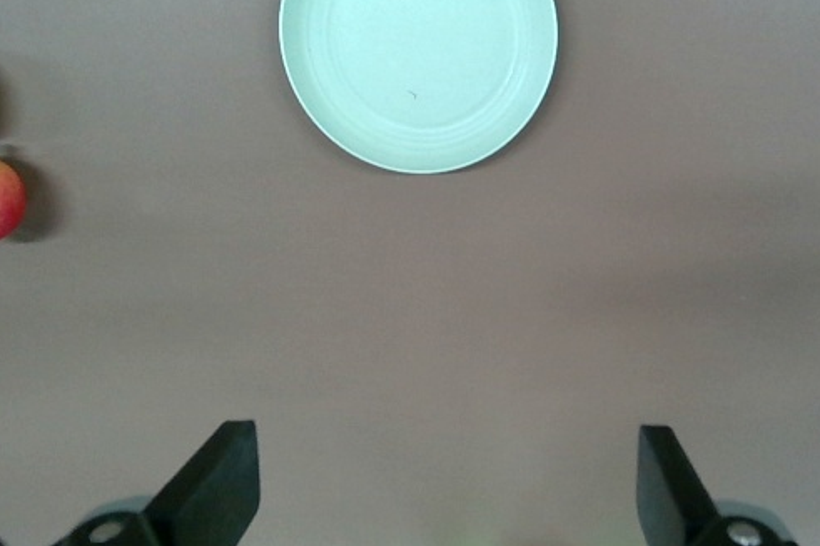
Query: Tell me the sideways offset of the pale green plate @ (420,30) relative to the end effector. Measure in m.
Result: Left 0.050 metres
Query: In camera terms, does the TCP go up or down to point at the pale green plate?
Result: Up
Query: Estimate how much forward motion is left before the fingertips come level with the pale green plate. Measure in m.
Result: 0.399 metres
